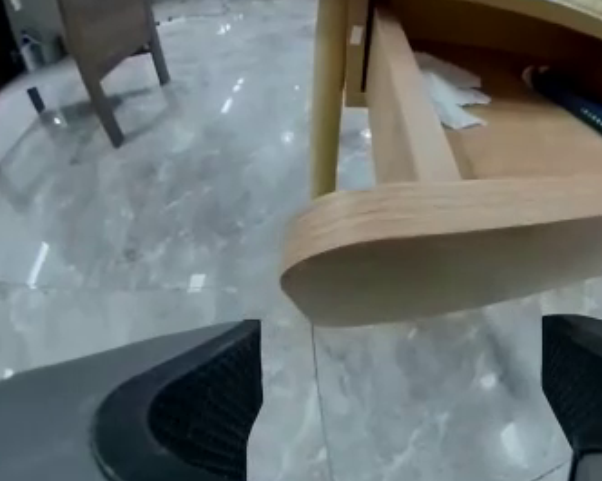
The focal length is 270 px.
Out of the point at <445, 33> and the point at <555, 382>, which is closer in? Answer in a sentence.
The point at <445, 33> and the point at <555, 382> differ in depth, and the closer of them is the point at <555, 382>.
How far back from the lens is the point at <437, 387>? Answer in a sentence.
The distance from the camera to the point at <437, 387> is 14.5 in.
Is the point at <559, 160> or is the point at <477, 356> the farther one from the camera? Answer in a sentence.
Between the point at <559, 160> and the point at <477, 356>, the one lying at greater depth is the point at <477, 356>.
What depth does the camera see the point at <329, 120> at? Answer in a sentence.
The estimated depth of the point at <329, 120> from the camera is 10.7 in.
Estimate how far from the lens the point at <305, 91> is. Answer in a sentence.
The camera sees the point at <305, 91> at a depth of 35.1 in.
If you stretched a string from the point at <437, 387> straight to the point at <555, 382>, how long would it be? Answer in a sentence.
The segment joining the point at <437, 387> and the point at <555, 382> has a length of 13.5 in.
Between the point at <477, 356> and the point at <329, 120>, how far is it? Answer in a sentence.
The straight-line distance between the point at <329, 120> and the point at <477, 356> is 16.4 in.
